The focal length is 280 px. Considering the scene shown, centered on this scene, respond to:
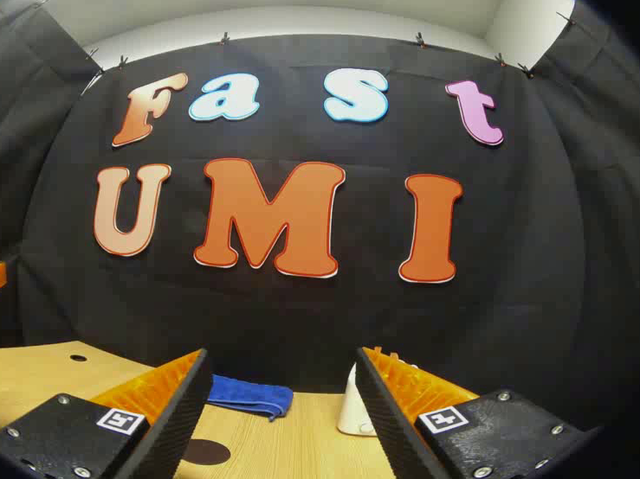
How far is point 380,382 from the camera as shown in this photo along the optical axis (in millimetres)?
107

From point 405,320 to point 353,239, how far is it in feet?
0.874

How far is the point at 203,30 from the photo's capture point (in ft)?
2.992

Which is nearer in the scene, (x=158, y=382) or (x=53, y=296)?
(x=158, y=382)

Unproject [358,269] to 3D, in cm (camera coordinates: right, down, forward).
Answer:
(9.3, 8.1, 66.4)

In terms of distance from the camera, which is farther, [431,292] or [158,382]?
[431,292]

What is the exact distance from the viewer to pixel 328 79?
2.479 feet

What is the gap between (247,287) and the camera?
0.659 metres

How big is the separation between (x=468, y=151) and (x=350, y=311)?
616 millimetres

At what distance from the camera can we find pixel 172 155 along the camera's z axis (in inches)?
28.13

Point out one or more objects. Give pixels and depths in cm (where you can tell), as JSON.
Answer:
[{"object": "blue cloth", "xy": [249, 394], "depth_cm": 54.1}, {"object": "flat dark round disc", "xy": [205, 452]}]

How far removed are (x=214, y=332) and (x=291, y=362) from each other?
8.52 inches

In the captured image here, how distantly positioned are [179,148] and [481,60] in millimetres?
1262

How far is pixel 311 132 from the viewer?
0.719 m

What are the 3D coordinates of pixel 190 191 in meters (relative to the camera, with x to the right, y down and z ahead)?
(-0.349, -0.149, 0.694)

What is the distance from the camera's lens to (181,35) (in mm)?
916

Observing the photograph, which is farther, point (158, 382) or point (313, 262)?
point (313, 262)

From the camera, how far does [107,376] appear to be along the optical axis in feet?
1.611
